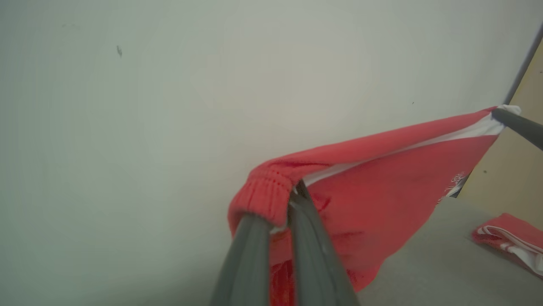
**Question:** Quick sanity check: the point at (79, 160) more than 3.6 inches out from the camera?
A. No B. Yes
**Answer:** B

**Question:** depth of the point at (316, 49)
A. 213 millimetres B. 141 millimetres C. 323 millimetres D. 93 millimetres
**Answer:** C

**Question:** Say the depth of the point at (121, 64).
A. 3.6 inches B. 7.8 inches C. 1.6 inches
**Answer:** B

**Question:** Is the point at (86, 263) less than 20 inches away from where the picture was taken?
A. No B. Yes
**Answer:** B

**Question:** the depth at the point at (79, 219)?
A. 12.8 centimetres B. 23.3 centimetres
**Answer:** B

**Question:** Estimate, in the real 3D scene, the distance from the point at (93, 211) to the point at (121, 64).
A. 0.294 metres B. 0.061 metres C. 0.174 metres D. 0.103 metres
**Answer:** C

